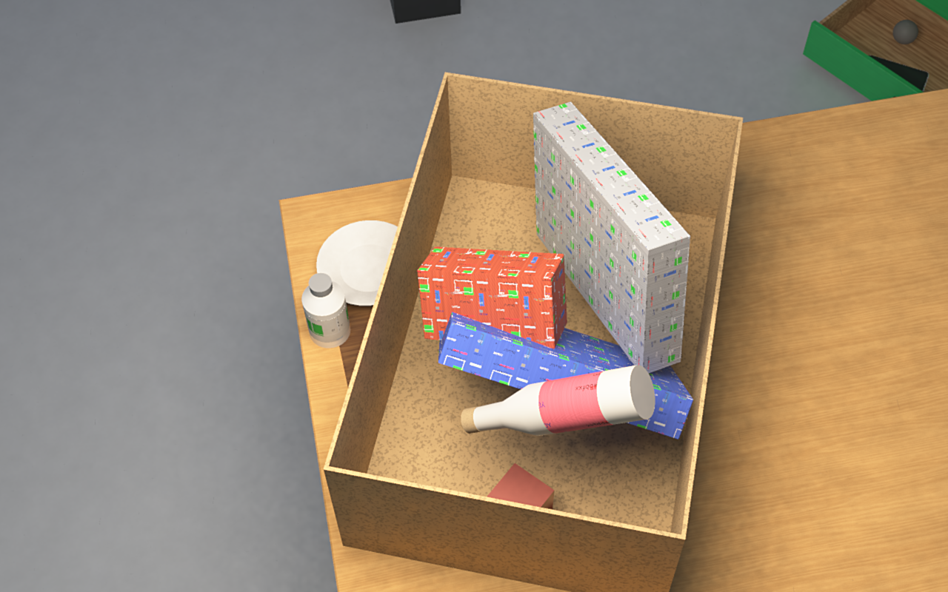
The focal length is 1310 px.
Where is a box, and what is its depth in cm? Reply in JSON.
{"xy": [611, 237], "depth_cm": 151.8}
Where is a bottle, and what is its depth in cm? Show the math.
Pixel: (326, 311)
Edges: (305, 314), (346, 306)
Span in pixels = √((346 - 305)² + (314 - 306)²) = 42 px
Real span ≈ 5.4 cm
Distance = focal length × real span / span in pixels = 1310 × 5.4 / 42 = 168.4 cm
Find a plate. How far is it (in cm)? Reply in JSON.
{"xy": [358, 258], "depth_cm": 185.7}
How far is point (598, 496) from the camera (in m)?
1.655
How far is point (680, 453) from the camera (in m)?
1.686
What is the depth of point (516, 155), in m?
1.866
